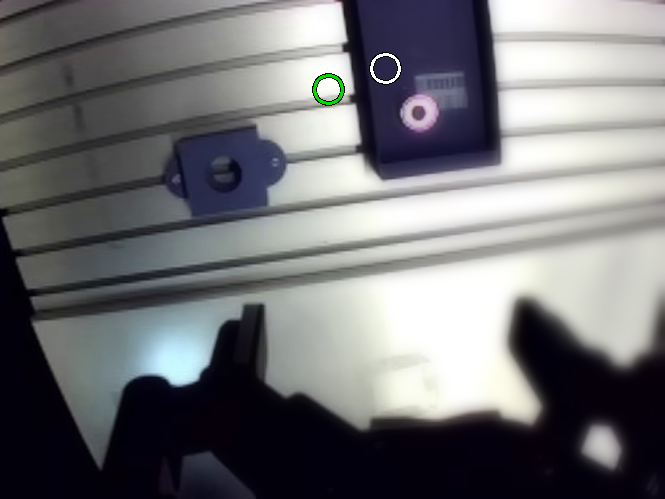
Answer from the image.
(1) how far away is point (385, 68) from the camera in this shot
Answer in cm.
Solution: 45.8 cm.
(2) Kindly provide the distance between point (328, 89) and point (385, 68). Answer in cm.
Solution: 5.8 cm.
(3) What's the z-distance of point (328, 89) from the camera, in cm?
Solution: 46.6 cm.
